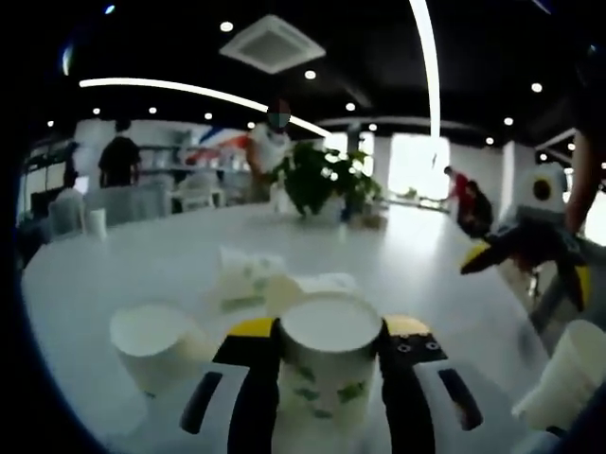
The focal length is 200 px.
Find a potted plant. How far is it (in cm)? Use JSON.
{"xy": [314, 174], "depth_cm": 61.9}
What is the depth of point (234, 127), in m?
4.625
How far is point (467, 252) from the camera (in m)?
0.508
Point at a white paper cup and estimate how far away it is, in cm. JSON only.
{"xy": [331, 331], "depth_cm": 8.7}
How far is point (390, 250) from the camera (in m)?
0.490
